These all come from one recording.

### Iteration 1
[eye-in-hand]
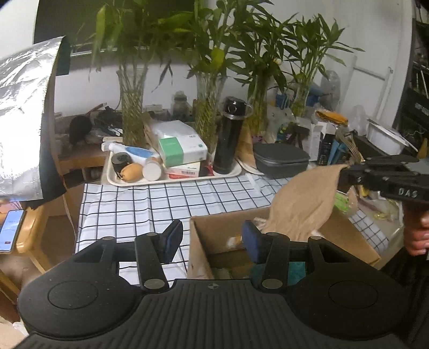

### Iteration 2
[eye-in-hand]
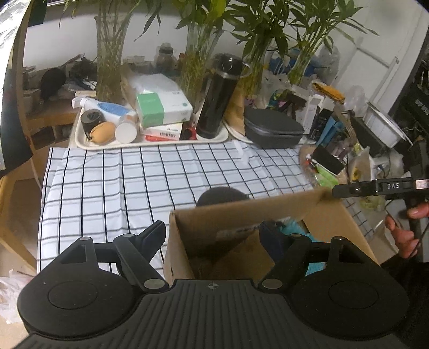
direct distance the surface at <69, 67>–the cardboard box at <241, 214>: 0.978 meters
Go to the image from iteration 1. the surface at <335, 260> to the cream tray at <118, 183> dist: 0.559 meters
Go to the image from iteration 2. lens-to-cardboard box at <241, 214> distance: 0.230 meters
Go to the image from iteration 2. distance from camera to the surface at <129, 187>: 0.385 meters
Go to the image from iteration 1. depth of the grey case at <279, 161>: 0.627 meters
